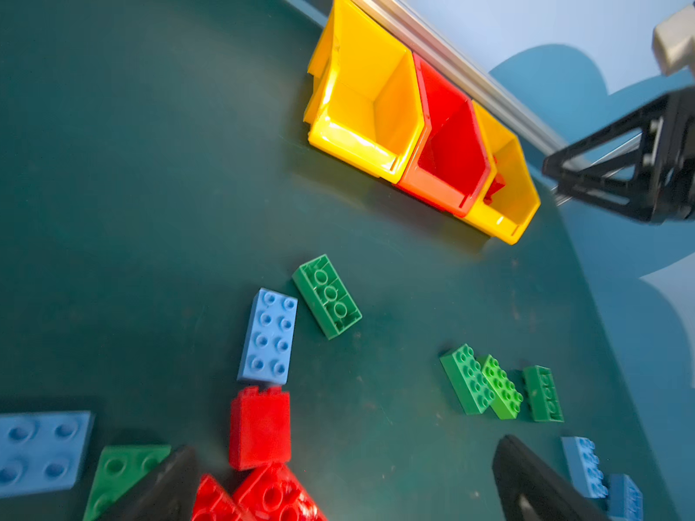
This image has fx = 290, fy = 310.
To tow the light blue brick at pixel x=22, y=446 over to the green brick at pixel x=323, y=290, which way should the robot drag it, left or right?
right
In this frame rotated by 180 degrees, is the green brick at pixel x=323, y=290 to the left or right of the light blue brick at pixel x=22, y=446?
left
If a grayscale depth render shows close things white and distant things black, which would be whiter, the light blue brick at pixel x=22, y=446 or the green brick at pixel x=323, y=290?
the light blue brick
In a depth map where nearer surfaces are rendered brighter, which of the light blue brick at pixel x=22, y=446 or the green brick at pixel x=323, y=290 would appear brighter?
the light blue brick
